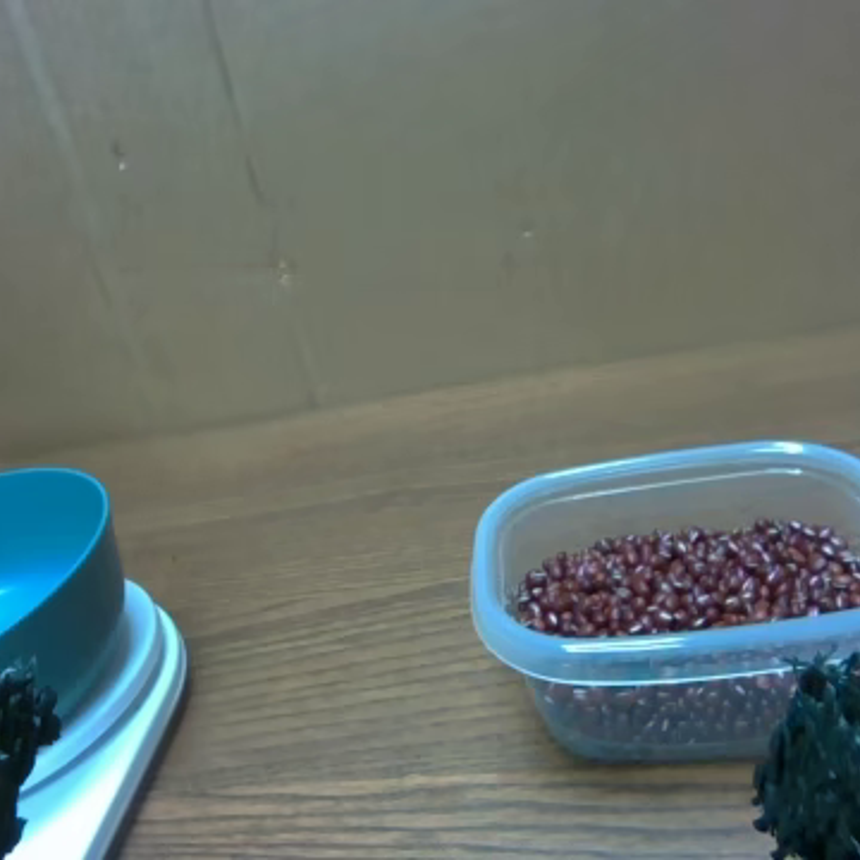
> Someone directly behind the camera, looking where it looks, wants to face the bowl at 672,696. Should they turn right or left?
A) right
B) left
A
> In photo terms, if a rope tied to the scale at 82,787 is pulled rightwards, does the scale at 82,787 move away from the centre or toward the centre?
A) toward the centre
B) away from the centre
A
